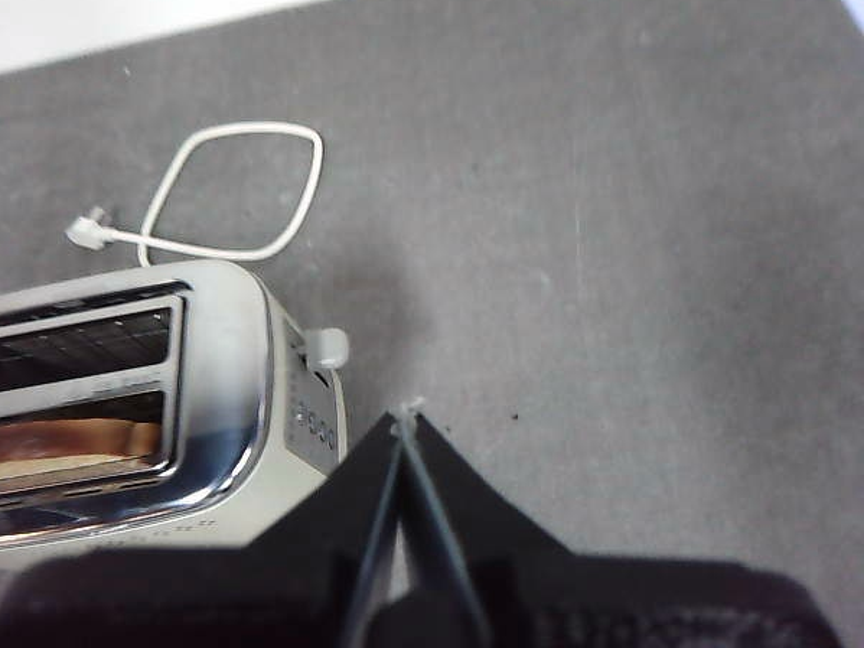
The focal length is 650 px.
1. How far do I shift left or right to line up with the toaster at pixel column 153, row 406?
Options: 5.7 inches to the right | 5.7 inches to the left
5.7 inches to the left
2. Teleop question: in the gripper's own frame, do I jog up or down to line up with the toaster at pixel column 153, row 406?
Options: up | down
down
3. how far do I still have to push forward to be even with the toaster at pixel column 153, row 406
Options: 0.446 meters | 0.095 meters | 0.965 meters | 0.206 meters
0.206 meters
